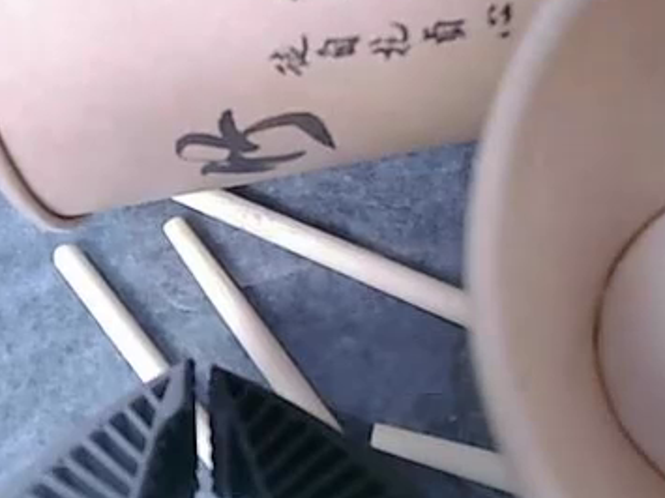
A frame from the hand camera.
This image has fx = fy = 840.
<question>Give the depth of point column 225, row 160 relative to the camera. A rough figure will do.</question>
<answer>12 centimetres.</answer>
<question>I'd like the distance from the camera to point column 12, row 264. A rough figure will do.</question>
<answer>17 centimetres.</answer>
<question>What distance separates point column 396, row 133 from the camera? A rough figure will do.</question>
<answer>12 centimetres.</answer>
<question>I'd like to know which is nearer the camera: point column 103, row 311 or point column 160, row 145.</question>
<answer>Point column 160, row 145.</answer>
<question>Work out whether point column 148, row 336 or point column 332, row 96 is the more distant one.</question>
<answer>Point column 148, row 336.</answer>
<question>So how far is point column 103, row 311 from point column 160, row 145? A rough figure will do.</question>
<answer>6 centimetres.</answer>
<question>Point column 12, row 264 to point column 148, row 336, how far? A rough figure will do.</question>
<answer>3 centimetres.</answer>
